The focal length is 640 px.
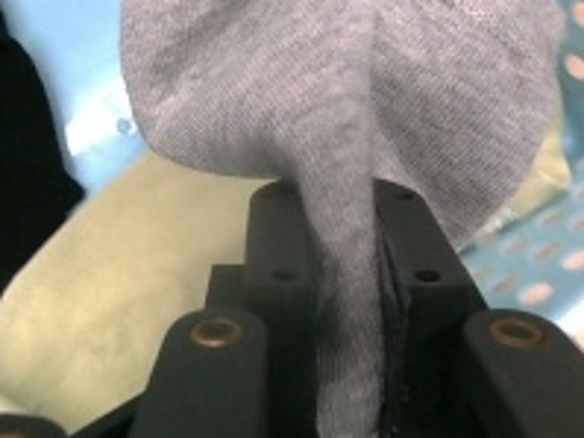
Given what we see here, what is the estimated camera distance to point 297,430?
81 millimetres

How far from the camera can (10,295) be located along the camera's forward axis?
194 millimetres

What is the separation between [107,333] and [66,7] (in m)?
0.106

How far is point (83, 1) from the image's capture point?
0.204 m

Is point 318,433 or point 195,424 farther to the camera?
point 318,433

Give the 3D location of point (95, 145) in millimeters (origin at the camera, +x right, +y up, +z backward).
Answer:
(-64, 24, -205)

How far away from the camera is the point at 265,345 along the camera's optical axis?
0.229 ft

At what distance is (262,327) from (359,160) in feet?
0.113

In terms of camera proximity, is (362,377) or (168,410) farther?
(362,377)

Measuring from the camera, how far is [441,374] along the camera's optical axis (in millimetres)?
82

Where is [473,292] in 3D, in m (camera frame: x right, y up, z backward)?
(0.023, -0.009, -0.081)

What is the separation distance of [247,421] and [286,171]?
0.056m

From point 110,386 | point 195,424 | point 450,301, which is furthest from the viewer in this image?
point 110,386

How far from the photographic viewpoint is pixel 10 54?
18.7 centimetres

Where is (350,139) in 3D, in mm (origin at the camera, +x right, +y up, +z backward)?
(9, 12, -96)

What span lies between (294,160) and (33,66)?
4.98 inches

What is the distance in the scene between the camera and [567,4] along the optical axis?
0.201 meters

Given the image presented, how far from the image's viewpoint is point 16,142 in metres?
0.189

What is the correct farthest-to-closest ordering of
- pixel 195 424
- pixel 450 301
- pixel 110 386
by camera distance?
pixel 110 386 > pixel 450 301 > pixel 195 424

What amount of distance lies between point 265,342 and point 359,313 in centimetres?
2.2

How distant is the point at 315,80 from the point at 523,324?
0.047 metres

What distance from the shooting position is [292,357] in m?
0.080

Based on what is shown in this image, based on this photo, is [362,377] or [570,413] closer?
[570,413]
